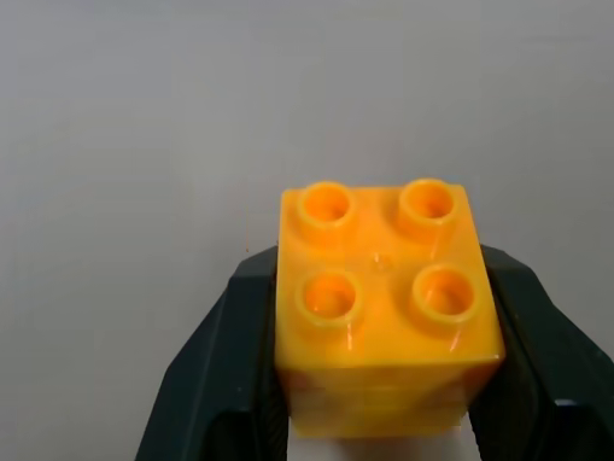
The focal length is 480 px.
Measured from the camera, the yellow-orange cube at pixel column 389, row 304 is 69 mm away.
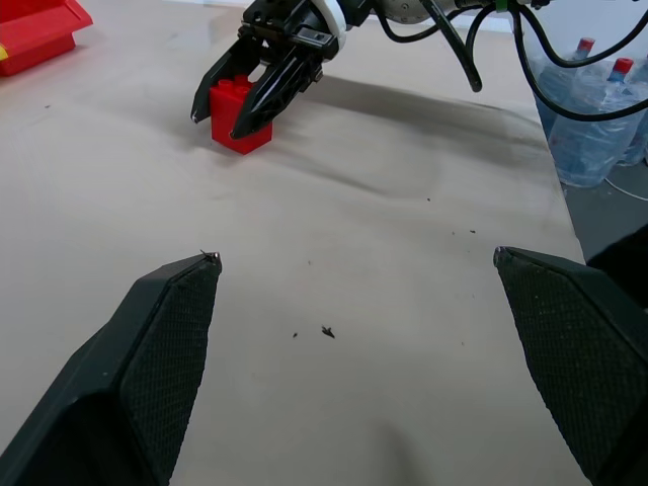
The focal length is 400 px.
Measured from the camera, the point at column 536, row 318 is 85 mm away.
